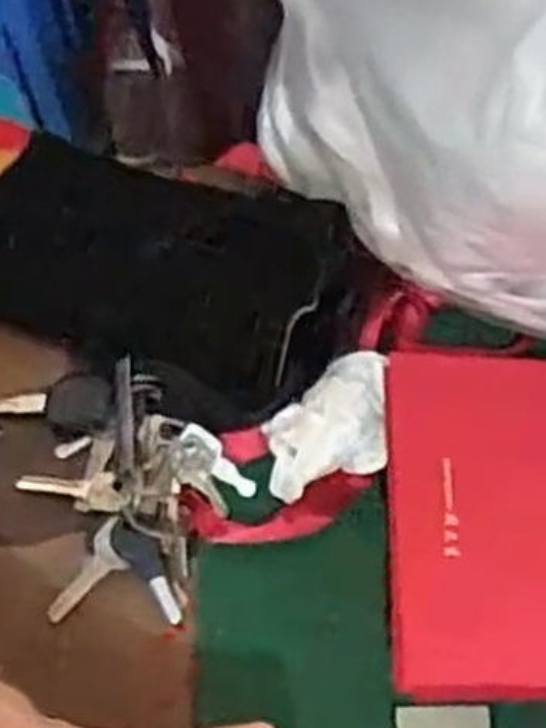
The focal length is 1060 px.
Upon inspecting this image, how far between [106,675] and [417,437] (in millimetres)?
167

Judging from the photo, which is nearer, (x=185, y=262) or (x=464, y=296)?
(x=464, y=296)

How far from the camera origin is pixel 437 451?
0.427 metres

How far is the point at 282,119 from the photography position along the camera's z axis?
518 millimetres

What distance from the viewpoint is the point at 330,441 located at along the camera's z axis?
46.6 centimetres

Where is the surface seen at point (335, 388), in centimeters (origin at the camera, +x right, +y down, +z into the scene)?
(2.8, 1.1, 47.4)

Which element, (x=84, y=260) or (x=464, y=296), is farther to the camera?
(x=84, y=260)

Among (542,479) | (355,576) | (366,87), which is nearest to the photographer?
(366,87)

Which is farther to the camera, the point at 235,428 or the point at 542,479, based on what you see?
the point at 235,428

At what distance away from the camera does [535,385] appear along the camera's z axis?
441mm

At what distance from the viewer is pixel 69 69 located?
1.132 metres

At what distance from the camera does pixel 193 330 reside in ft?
1.656

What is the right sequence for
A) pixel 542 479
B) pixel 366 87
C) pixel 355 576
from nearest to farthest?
pixel 366 87 < pixel 542 479 < pixel 355 576

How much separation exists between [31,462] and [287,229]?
0.533ft

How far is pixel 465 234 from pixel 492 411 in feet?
0.372

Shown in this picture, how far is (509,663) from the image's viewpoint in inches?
15.34

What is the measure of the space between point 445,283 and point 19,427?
21.2 cm

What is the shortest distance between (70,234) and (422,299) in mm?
169

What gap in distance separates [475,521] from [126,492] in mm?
157

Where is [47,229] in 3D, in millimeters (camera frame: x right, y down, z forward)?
(-106, -62, 518)

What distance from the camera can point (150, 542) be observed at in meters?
0.459

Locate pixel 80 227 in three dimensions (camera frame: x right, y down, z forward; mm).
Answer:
(-91, -63, 519)

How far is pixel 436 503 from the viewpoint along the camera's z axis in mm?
418
